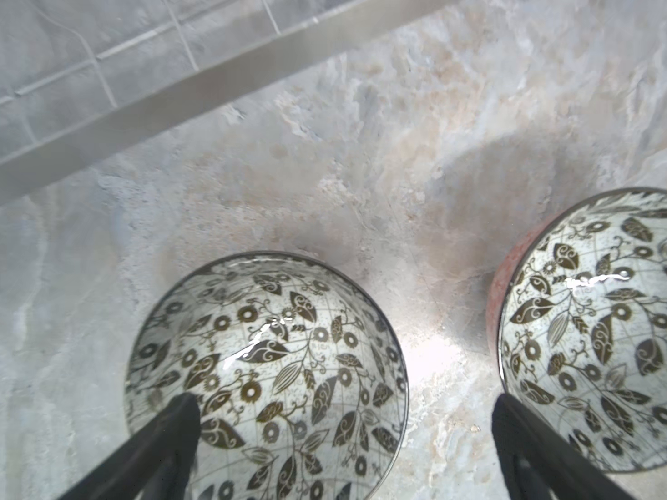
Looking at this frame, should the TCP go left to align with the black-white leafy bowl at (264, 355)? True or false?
True
